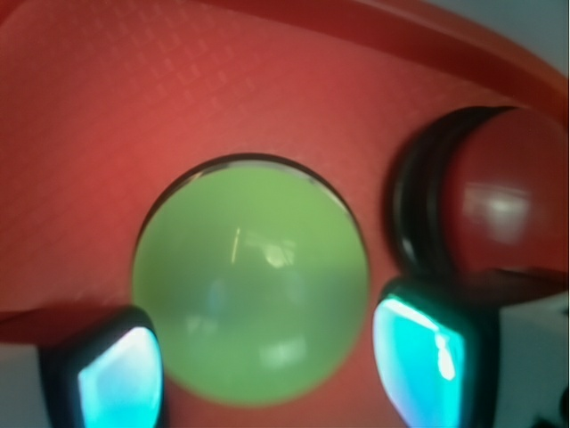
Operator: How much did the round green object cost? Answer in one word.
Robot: Unknown
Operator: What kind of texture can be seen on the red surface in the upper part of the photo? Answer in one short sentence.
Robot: It has a fine, repeating raised pattern of small marks.
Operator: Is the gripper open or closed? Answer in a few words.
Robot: It is open.
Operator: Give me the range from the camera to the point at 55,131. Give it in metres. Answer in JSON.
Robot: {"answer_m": 0.111}
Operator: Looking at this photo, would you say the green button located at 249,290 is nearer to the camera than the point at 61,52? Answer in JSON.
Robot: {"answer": true}
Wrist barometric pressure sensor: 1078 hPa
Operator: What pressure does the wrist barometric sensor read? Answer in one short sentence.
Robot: The sensor reads 1078 hPa.
